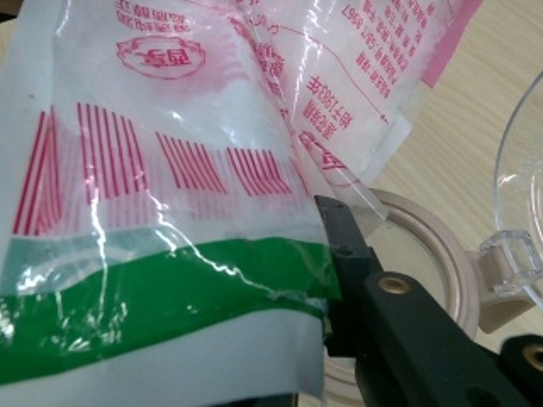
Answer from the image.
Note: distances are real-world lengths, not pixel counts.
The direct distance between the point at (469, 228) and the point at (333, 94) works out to 148 mm.
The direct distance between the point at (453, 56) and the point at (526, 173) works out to 254 mm.
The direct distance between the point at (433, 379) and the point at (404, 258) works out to 104 mm.
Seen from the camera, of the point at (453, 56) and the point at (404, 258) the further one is the point at (453, 56).
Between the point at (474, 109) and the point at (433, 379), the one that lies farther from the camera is the point at (474, 109).
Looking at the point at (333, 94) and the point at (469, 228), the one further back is the point at (469, 228).
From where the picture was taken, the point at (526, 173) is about 118 mm away.
